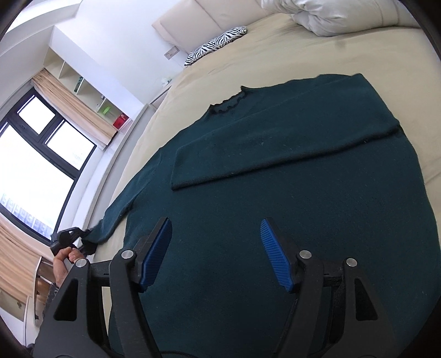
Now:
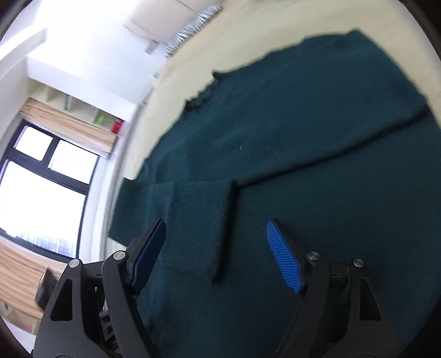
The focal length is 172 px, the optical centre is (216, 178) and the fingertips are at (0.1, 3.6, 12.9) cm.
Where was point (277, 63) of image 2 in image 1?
[296, 90]
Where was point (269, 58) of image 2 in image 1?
[290, 84]
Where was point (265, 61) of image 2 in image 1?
[287, 86]
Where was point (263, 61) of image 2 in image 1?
[285, 86]
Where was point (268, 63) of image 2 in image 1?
[289, 89]
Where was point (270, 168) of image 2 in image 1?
[284, 157]
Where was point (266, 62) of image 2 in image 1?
[287, 87]
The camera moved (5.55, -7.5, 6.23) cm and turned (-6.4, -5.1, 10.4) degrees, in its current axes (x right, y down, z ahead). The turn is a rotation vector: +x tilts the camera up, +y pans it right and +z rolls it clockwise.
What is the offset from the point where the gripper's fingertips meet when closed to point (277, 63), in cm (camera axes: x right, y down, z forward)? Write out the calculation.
In image 1: (296, 90)
Lens distortion: too large to triangulate
Estimated depth ≈ 20.3 cm
Right of the camera ≈ 9.2 cm
Down from the camera ≈ -17.2 cm
Offset = (right, down, depth) - fingertips = (9.2, -17.2, 20.3) - (0.1, 3.6, 12.9) = (9.1, -20.8, 7.4) cm
Would the fingertips close on that exact spot? no
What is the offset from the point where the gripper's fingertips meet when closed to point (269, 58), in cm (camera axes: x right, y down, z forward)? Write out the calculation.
In image 1: (290, 84)
Lens distortion: too large to triangulate
Estimated depth ≈ 22.3 cm
Right of the camera ≈ 8.8 cm
Down from the camera ≈ -19.9 cm
Offset = (right, down, depth) - fingertips = (8.8, -19.9, 22.3) - (0.1, 3.6, 12.9) = (8.7, -23.5, 9.4) cm
Would the fingertips close on that exact spot? no
